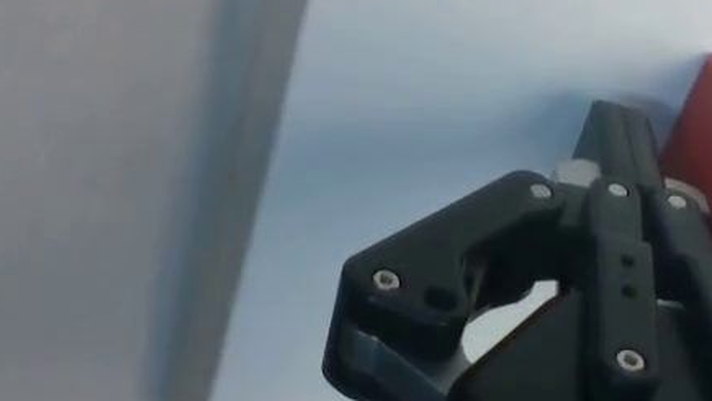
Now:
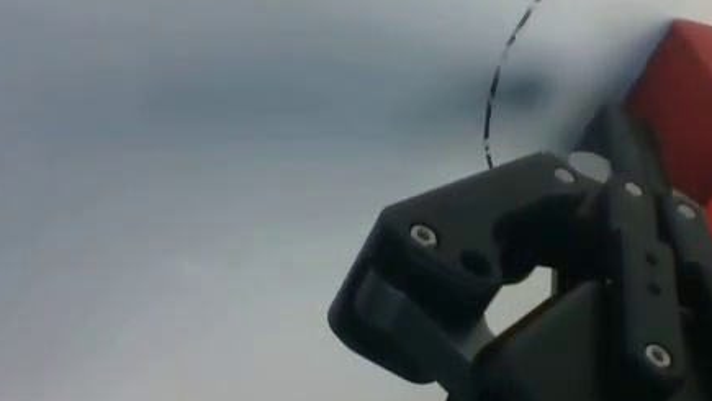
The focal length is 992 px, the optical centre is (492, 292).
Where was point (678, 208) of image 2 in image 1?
moved
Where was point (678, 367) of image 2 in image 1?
moved
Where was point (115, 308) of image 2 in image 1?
hidden
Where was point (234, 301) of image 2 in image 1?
out of view
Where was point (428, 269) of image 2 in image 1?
moved
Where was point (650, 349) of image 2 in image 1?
moved
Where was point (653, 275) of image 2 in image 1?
moved
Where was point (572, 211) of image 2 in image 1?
moved
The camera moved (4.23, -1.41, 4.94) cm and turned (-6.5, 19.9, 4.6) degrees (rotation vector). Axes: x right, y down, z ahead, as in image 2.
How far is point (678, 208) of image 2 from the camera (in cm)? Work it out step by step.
Match in image 1: it moved, so can't triangulate
Estimated depth ≈ 19.0 cm
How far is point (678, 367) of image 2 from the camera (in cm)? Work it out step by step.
Match in image 1: it moved, so can't triangulate
Estimated depth ≈ 14.2 cm
